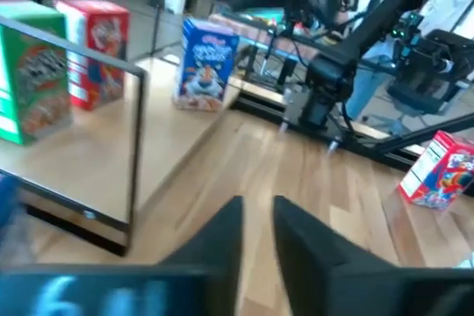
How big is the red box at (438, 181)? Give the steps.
Physical size ≈ 12.4 cm
Endpoints: (421, 205), (469, 140)
Apparent size = sqrt((469 - 421)^2 + (205 - 140)^2) = 81 px
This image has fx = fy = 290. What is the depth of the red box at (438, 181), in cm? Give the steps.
Depth = focal length * physical size / apparent size = 290 * 12.4 / 81 = 44.4 cm
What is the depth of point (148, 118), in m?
0.39
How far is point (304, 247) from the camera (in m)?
0.07
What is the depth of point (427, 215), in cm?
46.5
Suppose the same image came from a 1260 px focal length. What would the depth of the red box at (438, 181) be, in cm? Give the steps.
Depth = focal length * physical size / apparent size = 1260 * 12.4 / 81 = 192.9 cm
